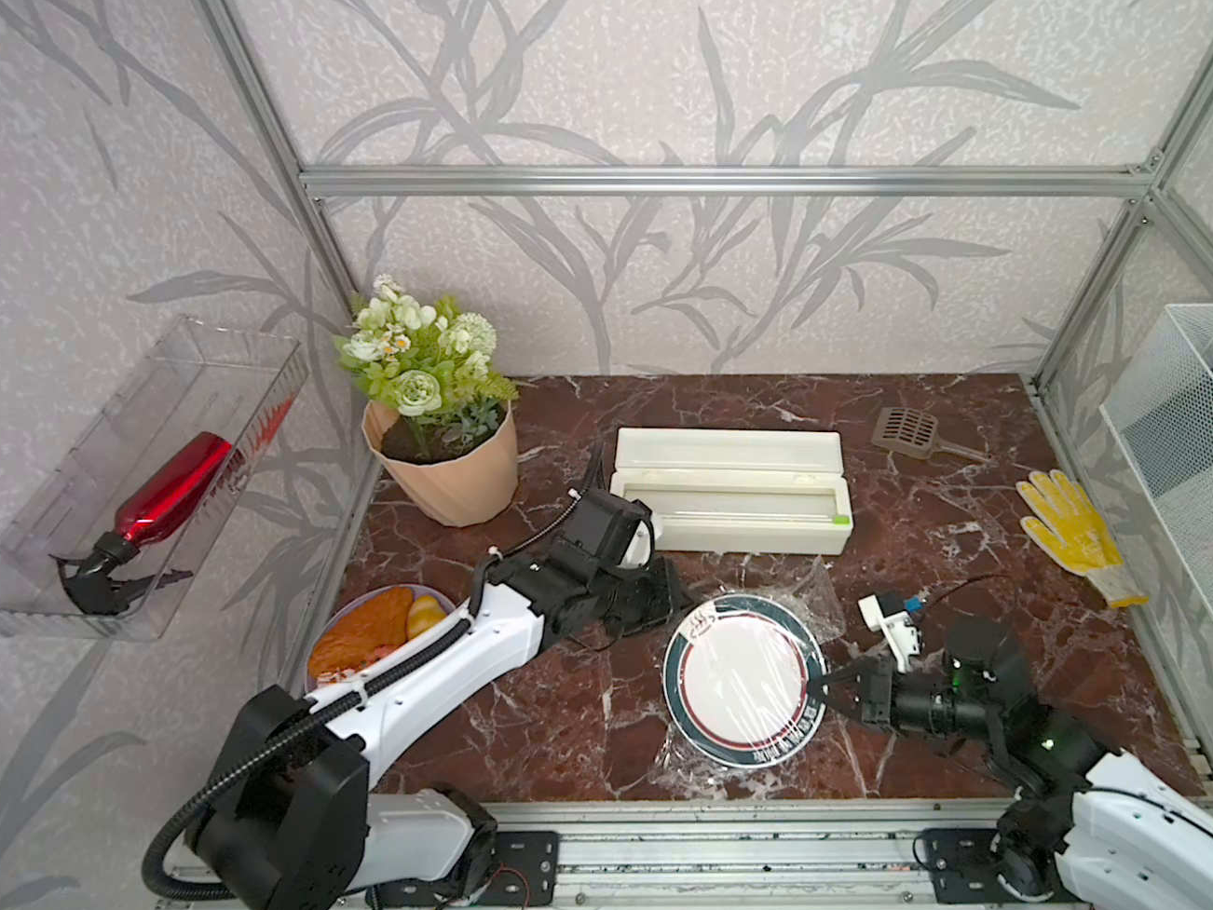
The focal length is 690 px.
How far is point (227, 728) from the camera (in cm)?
84.3
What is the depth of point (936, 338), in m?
1.22
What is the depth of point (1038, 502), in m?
1.07
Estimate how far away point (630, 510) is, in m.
0.67
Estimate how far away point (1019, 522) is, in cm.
103.9
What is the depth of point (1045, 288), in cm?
113.3
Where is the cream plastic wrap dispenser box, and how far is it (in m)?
(726, 491), 0.972 m
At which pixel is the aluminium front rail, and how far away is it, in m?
(688, 857), 0.763 m
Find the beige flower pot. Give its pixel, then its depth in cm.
(473, 487), 93.3 cm
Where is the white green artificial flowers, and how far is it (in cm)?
(423, 366), 85.4 cm
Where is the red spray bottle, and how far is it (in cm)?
(190, 476), 65.4 cm
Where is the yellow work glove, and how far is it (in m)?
(1072, 533), 1.024 m
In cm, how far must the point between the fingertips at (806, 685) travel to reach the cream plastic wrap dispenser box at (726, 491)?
30.4
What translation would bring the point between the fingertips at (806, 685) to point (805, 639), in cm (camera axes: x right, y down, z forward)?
0.1, -4.8, 1.1
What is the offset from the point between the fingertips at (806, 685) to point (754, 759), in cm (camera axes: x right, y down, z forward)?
-6.1, 6.2, -4.0
